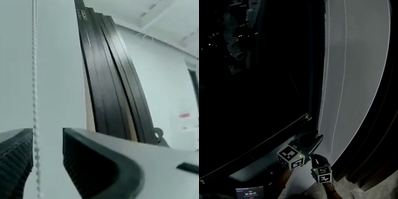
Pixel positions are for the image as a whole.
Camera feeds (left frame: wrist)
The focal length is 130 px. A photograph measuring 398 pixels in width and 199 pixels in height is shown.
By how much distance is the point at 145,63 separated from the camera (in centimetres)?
253.0

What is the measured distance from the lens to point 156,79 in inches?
103.13

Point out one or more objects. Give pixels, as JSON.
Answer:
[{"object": "white bead chain", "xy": [34, 57]}]

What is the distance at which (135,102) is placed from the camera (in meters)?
0.687

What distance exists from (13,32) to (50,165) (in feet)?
0.975

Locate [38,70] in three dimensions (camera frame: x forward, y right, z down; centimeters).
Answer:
(25.2, -12.5, -5.9)

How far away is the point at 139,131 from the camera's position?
2.193 feet

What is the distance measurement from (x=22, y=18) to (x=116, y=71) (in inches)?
19.50

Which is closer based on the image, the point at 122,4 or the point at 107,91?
the point at 107,91

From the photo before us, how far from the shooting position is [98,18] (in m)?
0.671

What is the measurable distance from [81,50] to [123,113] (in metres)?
0.348

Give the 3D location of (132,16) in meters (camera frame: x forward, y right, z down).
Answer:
(2.250, 0.713, -1.482)

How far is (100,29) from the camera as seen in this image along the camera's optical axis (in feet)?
2.162

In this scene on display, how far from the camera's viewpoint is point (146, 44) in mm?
2767

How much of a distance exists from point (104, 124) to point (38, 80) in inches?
9.32

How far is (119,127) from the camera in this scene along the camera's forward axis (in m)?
0.600

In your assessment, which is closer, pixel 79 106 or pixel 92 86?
pixel 79 106

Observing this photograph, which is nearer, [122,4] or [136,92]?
[136,92]
